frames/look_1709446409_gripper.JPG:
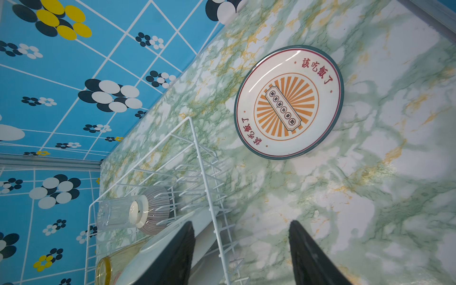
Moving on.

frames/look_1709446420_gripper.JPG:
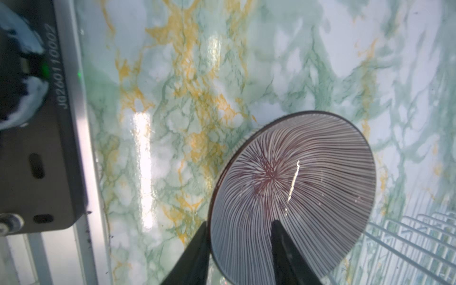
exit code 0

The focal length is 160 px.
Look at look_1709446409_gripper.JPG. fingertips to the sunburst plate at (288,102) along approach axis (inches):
8.9
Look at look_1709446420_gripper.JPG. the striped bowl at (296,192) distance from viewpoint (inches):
5.5
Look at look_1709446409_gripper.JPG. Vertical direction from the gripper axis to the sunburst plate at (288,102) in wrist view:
up
